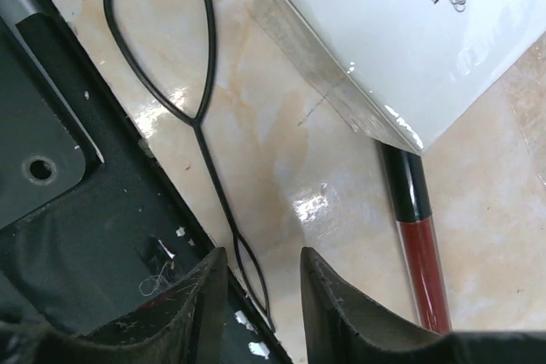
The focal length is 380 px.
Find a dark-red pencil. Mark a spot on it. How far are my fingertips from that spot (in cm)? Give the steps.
Where the fingertips would meet: at (264, 253), depth ~ 14.9 cm
Dark-red pencil: at (422, 251), depth ~ 14.8 cm
Forward = object depth - fingertip depth = 14.8 - 14.9 = -0.1 cm
Right of the fingertips ~ 6.2 cm
Down from the fingertips ~ -0.1 cm
Distance = sqrt(forward**2 + right**2 + down**2) = sqrt((-0.1)**2 + 6.2**2 + (-0.1)**2) = 6.2 cm
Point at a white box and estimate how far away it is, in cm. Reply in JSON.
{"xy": [420, 50], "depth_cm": 8.7}
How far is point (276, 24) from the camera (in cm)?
11.5
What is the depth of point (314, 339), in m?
0.099
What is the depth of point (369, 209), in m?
0.151
